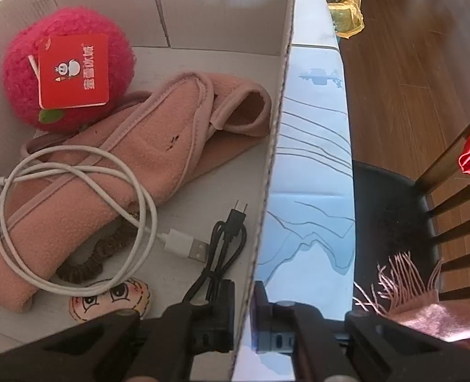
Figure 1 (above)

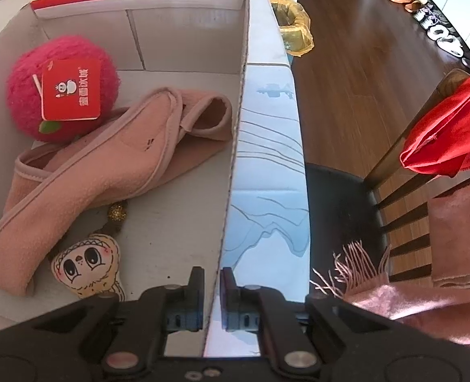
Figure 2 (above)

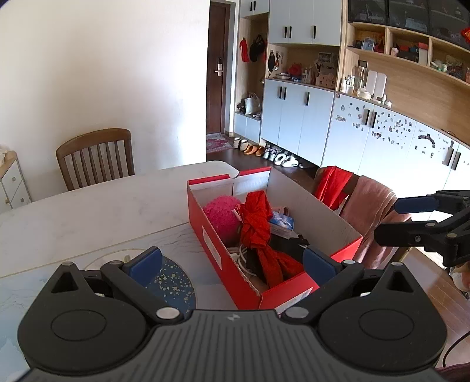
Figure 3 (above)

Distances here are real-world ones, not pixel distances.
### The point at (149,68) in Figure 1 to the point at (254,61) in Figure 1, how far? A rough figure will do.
96 millimeters

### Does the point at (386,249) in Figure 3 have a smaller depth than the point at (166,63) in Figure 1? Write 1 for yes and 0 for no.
0

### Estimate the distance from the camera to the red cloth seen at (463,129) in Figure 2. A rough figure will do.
309 millimeters

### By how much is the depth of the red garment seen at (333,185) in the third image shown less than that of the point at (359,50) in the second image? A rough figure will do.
673 millimeters

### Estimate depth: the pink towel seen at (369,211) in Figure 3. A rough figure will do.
608 millimeters

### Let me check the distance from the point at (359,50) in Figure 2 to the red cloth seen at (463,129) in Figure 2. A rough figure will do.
1329 millimeters

